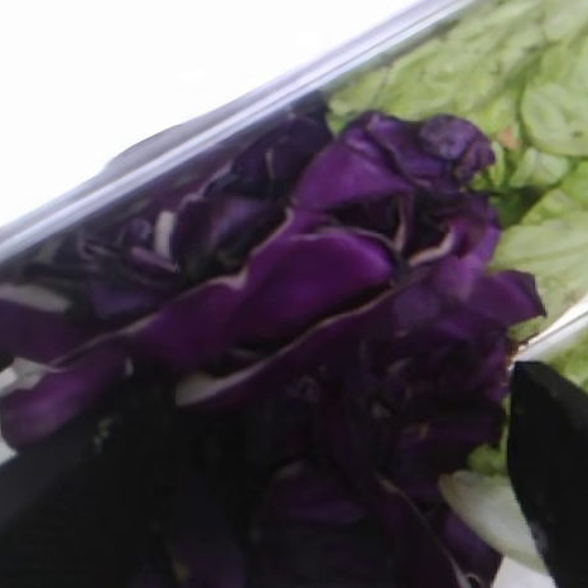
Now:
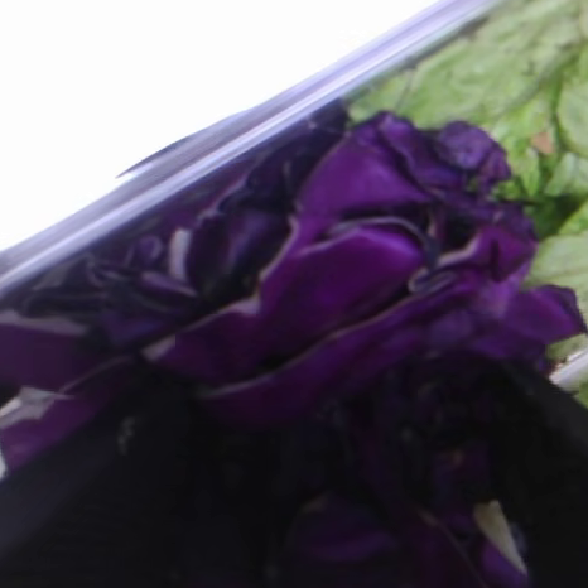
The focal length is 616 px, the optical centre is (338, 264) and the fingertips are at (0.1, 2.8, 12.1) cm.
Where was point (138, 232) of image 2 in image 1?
[128, 214]
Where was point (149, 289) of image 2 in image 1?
[136, 264]
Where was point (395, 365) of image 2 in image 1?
[368, 342]
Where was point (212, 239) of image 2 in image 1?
[195, 221]
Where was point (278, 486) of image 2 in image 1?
[254, 453]
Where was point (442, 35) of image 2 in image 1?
[416, 34]
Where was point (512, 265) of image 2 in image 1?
[478, 251]
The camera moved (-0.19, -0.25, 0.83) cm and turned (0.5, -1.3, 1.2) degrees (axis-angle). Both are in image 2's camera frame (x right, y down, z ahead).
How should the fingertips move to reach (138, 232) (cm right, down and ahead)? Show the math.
Same point in image 1: (128, 214)
Lens distortion: small
Corrected for the turn = (128, 214) rotated by (-0.5, 1.3, -1.2) degrees = (143, 224)
Shift in y = 224 - 232 = -8 px, too small to triangulate
Depth ≈ 10.2 cm
Right of the camera = (x - centre x) × depth / focal length = (138 - 338) × 10.2 / 616 = -3.3 cm
Down from the camera = (y - centre y) × depth / focal length = (232 - 264) × 10.2 / 616 = -0.5 cm
Offset = (right, down, depth) - fingertips = (-3.3, -0.5, 10.2) - (0.1, 2.8, 12.1) = (-3.4, -3.3, -1.9) cm
Between the fingers? no
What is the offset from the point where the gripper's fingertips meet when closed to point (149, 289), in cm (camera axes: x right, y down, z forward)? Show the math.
Same point in image 1: (136, 264)
Lens distortion: small
Corrected for the turn = (136, 264) rotated by (-0.5, 1.3, -1.2) degrees = (151, 273)
Shift in y = 273 - 289 = -16 px
Pixels from centre = 273 - 264 = 9 px
Depth = (focal length × move down - pixels from centre × move ahead) / shift = (616 × (-0.25) - 9 × 0.83) / (-16) = (-154 - 7.47) / (-16) = -161.47 / (-16) = 10.1 cm
Right of the camera = (x - centre x) × depth / focal length = (149 - 338) × 10.1 / 616 = -3.1 cm
Down from the camera = (y - centre y) × depth / focal length = (289 - 264) × 10.1 / 616 = 0.4 cm
Offset = (right, down, depth) - fingertips = (-3.1, 0.4, 10.1) - (0.1, 2.8, 12.1) = (-3.2, -2.4, -2.0) cm
Between the fingers? no
